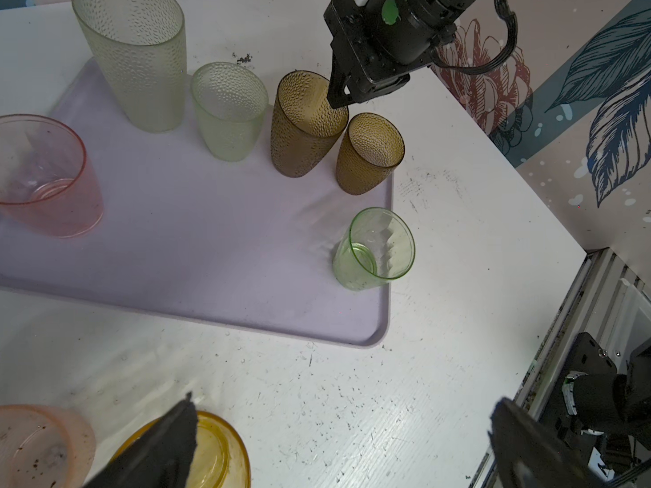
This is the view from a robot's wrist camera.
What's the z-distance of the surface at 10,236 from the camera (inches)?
Approximately 11 inches
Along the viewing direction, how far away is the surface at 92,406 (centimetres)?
Approximately 25 centimetres
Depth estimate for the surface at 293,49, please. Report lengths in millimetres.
Approximately 472 millimetres
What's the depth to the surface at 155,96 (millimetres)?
Approximately 299 millimetres
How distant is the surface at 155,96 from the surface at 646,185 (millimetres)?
Approximately 704 millimetres
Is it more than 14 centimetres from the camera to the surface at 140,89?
Yes
